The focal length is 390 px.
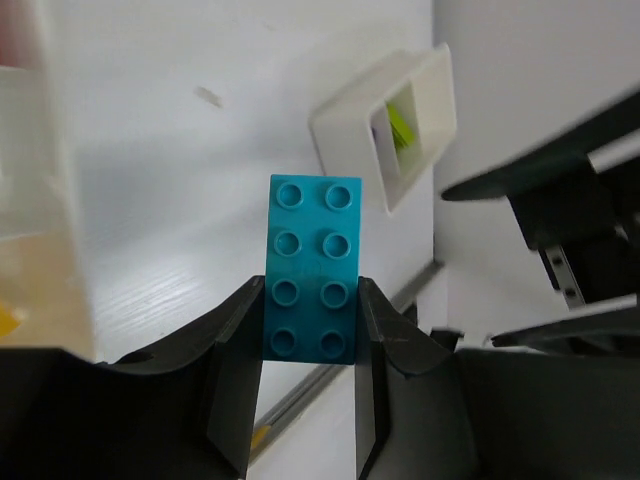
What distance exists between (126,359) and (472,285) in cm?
96.8

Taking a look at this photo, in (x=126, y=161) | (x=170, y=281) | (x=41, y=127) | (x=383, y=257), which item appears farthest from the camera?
(x=383, y=257)

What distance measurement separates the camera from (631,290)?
22.3cm

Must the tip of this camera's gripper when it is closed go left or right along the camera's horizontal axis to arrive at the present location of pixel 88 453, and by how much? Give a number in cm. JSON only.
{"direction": "left", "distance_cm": 2.0}

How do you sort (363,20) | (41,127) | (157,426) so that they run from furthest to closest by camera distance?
(363,20), (41,127), (157,426)

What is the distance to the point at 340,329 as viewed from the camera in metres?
0.129

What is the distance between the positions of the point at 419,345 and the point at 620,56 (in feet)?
2.682

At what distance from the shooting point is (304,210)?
13.1 centimetres

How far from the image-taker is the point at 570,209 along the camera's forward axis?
0.230m

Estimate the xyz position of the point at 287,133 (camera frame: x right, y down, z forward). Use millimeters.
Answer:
(-39, -130, 466)

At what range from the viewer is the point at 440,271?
0.943 meters

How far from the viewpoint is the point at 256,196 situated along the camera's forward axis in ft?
1.445

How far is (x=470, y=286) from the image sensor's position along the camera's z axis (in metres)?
0.953

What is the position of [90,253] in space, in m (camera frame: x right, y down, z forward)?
(-0.180, 0.008, 0.305)

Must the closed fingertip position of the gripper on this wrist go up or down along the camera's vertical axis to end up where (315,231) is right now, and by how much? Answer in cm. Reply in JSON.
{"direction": "up", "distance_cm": 2.1}

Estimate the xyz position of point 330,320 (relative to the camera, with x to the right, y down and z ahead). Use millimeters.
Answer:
(3, 25, 130)

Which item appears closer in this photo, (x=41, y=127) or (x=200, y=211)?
(x=41, y=127)

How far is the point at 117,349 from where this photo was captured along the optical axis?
333 millimetres

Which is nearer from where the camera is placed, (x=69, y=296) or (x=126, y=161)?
(x=69, y=296)

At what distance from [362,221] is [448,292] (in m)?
0.470

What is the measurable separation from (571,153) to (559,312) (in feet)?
2.592

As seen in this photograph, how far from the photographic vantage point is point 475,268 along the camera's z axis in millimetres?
928

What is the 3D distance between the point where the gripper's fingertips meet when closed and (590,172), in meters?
0.185

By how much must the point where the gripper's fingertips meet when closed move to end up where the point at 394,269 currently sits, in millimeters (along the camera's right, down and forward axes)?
(149, 33, 606)

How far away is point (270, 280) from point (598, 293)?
0.697 feet

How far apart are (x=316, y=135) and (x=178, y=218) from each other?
21.6cm

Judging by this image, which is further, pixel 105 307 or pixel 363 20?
pixel 363 20
